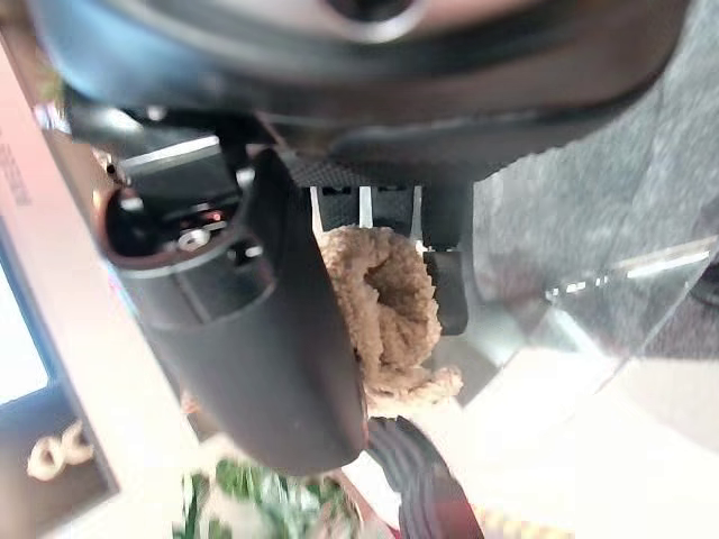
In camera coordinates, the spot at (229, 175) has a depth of 56 mm.
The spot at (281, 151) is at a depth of 63 mm.
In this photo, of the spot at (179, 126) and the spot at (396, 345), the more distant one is the spot at (396, 345).
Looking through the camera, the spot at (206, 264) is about 53 mm away.
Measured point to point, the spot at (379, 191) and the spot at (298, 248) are 54 mm apart.
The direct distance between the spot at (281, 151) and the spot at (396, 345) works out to 71 mm.
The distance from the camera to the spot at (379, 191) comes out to 111 mm.
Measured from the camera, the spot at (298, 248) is 66 mm away.
